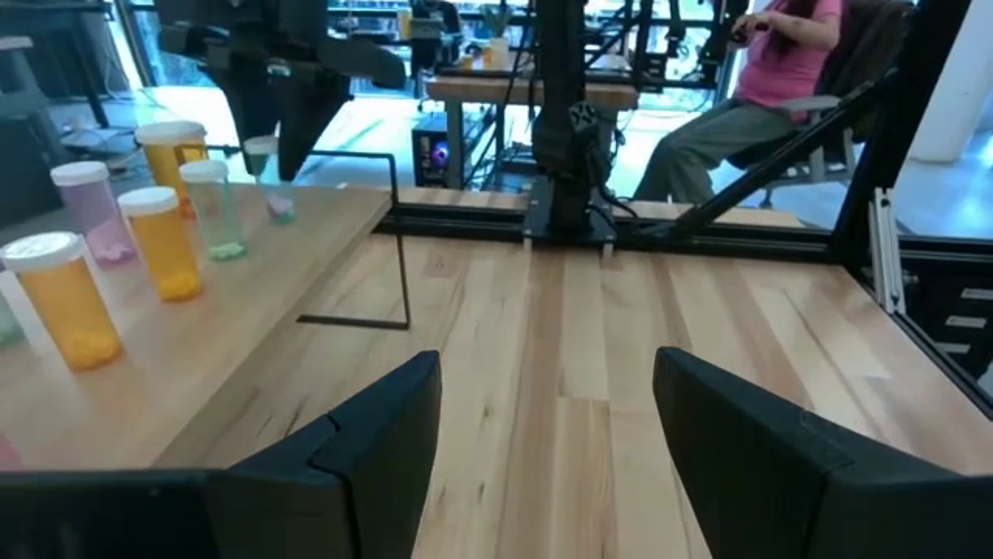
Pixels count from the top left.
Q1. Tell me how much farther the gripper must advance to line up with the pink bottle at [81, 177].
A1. Roughly 205 mm.

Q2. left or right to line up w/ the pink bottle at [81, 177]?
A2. Left.

